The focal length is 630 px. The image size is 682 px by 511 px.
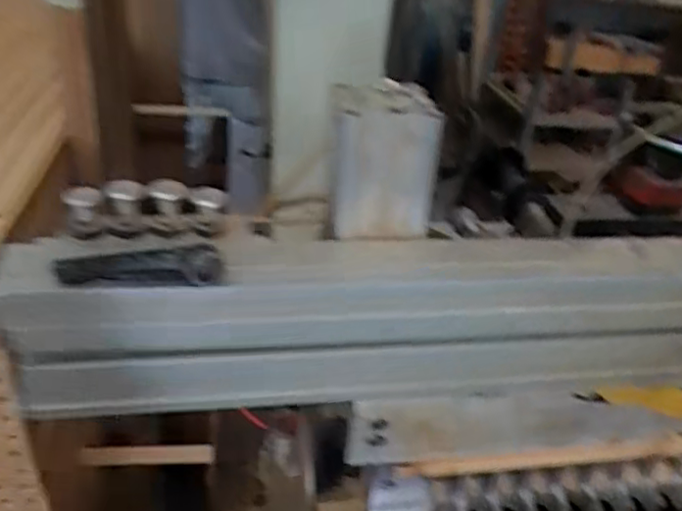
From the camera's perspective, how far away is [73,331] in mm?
380

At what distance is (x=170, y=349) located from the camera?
403 mm

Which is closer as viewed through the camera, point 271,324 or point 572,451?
point 271,324

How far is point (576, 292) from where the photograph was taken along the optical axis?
42.2 cm

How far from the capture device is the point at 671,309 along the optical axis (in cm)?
43.5

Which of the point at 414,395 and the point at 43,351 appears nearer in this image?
the point at 43,351

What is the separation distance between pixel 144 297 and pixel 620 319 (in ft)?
1.044

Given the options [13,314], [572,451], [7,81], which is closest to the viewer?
[13,314]

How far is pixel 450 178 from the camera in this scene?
106.76 inches

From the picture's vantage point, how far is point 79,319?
0.376 m

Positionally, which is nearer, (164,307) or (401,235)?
(164,307)

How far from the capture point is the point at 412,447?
48.0cm

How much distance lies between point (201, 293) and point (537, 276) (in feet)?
0.704

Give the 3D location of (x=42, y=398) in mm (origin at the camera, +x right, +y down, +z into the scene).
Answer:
(-187, 90, 409)

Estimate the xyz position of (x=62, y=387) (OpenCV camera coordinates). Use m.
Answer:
(-0.173, 0.082, 0.404)

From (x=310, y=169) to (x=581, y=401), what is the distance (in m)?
0.278

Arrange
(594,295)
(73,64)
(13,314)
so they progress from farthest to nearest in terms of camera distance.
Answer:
(73,64) → (594,295) → (13,314)

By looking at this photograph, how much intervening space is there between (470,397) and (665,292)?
157 millimetres

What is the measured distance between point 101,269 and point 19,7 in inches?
20.65

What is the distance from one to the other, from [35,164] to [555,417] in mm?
799

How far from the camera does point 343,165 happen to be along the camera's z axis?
1.358 ft

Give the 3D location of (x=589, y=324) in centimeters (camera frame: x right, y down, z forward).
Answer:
(17.6, 4.9, 43.7)

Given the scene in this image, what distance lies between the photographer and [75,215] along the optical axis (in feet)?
1.339
